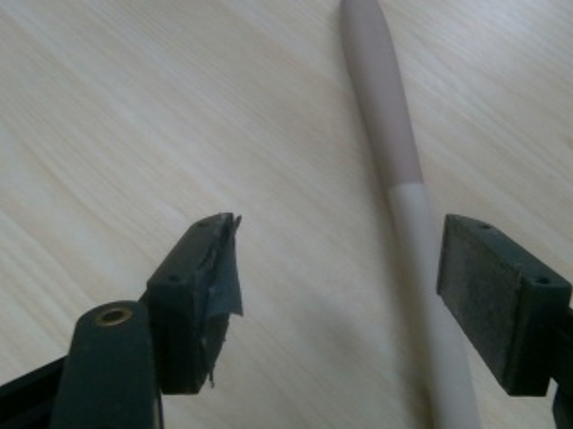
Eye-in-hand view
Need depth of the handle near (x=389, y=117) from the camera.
7 inches
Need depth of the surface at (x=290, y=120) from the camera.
7 inches
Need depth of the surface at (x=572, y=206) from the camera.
7 inches
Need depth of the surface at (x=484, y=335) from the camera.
3 inches
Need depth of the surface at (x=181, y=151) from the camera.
7 inches
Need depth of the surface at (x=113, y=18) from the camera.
8 inches
